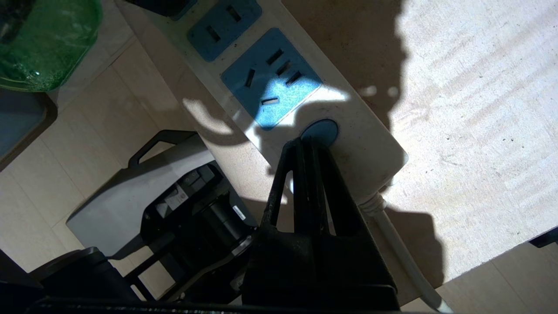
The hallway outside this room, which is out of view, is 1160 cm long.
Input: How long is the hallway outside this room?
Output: The hallway is 1160 cm long.
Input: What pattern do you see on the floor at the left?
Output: Straight lines, like planks
Input: Point (217, 197) further away than the round button at pixel (320, 130)? Yes or no?
Output: Yes.
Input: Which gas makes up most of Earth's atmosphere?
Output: Nitrogen
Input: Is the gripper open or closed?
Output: Closed or nearly closed
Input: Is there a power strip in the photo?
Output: Yes, there is a power strip on the light-coloured surface.
Input: how far away is point (422, 16) from the camera in this shot
Output: From the viewpoint of this photo, point (422, 16) is 13.0 centimetres away.
